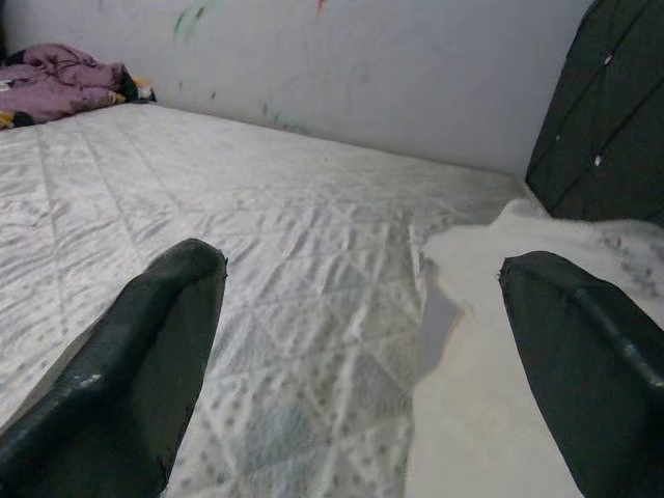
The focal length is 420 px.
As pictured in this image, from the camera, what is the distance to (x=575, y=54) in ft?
3.56

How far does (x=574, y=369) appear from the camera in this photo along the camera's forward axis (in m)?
0.07

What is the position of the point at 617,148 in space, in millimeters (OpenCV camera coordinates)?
(520, -173, 774)

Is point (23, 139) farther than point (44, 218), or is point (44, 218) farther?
point (23, 139)

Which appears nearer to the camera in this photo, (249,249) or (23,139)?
(249,249)

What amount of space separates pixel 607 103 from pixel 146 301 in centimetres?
101.9

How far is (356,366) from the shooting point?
1.536 ft

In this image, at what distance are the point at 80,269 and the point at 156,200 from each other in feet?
0.81

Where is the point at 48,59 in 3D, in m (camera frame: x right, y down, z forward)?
(-0.954, -0.616, 1.421)

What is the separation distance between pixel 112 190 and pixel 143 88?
2.703 feet

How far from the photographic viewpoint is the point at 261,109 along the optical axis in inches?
55.75

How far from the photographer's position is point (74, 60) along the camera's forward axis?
56.36 inches

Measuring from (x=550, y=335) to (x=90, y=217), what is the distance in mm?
733

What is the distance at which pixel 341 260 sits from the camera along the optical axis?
0.67 metres

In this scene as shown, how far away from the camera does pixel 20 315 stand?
1.489ft

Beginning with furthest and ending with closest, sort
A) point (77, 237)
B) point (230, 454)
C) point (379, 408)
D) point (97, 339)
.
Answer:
point (77, 237) → point (379, 408) → point (230, 454) → point (97, 339)

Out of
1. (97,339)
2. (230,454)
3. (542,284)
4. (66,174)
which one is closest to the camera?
(97,339)

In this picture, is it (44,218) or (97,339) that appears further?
(44,218)

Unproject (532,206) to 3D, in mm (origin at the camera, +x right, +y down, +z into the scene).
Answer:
(261, -48, 552)

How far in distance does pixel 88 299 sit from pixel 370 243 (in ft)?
1.44

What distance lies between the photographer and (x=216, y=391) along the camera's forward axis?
0.41 meters

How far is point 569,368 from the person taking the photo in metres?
0.08
